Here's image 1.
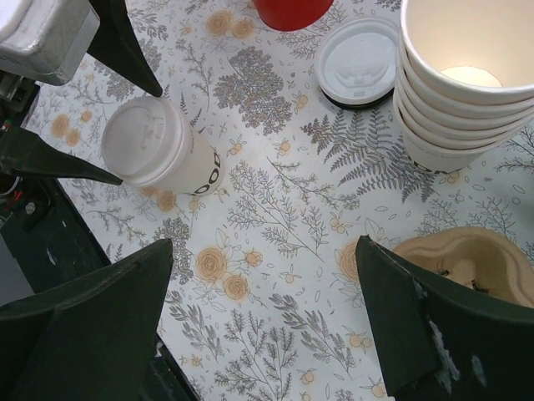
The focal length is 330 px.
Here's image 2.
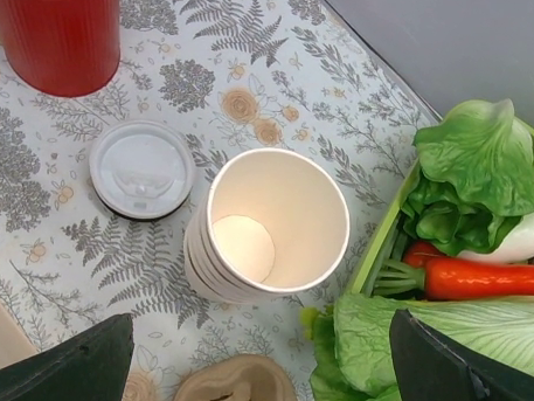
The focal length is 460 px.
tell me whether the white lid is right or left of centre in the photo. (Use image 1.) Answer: Right
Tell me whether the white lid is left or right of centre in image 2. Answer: Left
